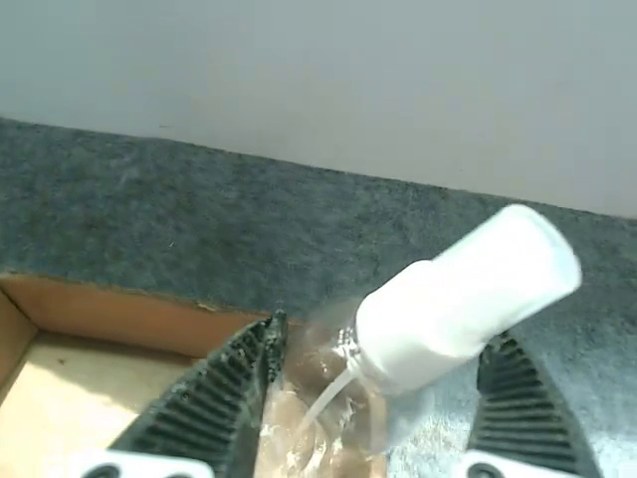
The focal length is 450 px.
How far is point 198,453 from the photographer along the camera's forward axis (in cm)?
8.0

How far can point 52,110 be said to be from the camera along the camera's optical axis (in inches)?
10.42

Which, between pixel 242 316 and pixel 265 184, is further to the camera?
pixel 265 184

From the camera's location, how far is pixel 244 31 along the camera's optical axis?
0.716 ft

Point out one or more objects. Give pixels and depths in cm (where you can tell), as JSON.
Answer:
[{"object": "capped bottle", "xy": [323, 382]}, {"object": "pale wall", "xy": [299, 70], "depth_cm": 23.3}]

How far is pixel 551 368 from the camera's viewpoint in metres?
0.220

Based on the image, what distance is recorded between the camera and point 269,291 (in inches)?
8.82

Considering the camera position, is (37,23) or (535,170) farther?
(535,170)

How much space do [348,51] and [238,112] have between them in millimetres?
73

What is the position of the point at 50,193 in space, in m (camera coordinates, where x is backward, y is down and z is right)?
(-0.242, -0.025, -0.150)

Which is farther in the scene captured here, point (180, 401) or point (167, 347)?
point (167, 347)

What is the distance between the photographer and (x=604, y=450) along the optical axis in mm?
199

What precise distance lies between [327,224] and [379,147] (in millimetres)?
57

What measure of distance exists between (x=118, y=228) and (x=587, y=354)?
0.816ft

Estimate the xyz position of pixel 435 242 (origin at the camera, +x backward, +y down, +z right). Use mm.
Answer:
(-258, 2, 61)

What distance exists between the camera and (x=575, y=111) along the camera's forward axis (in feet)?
0.778

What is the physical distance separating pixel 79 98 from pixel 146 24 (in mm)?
70

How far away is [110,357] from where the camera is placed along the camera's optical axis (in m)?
0.192
